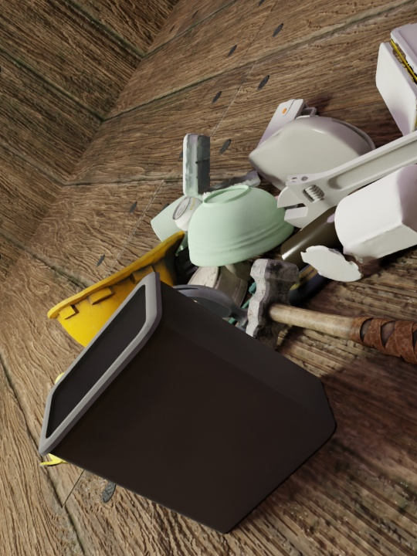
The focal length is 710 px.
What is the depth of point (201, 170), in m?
1.055
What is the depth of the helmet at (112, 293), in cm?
112.9
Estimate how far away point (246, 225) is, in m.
0.934
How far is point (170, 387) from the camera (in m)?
0.654
